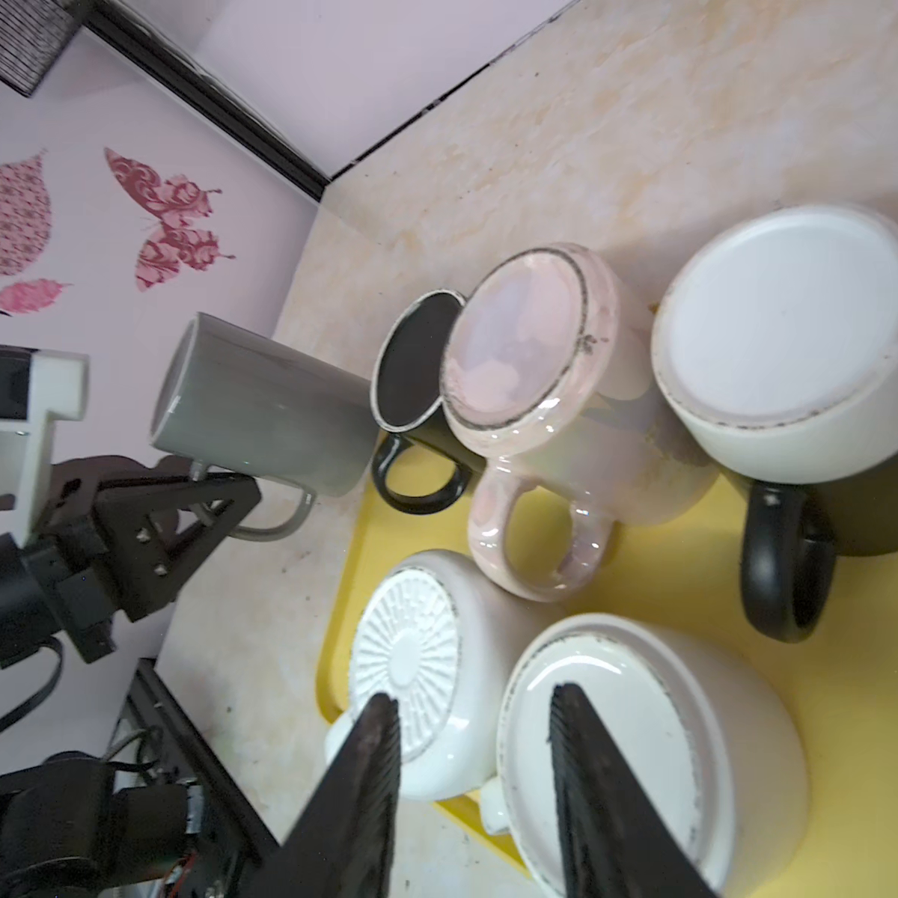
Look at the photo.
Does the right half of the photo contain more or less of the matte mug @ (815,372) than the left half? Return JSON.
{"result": "more"}
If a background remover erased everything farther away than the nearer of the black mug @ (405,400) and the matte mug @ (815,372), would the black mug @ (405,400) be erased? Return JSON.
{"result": "yes"}
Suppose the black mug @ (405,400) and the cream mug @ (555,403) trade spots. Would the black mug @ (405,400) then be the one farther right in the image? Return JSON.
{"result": "yes"}
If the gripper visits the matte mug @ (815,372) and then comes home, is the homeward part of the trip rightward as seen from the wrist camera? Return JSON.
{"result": "no"}
